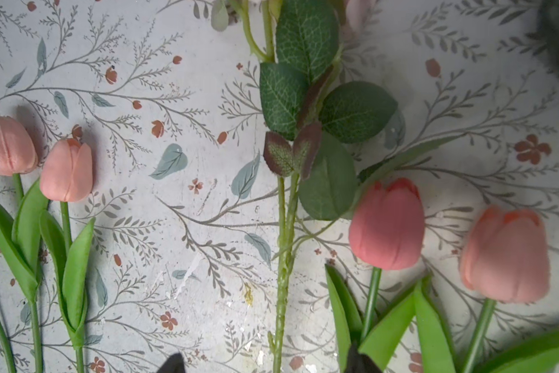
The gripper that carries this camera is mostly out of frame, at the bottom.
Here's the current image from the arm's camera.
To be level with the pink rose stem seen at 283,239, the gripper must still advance 3.3 in.
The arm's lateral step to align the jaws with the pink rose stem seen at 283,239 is 0.2 in right.
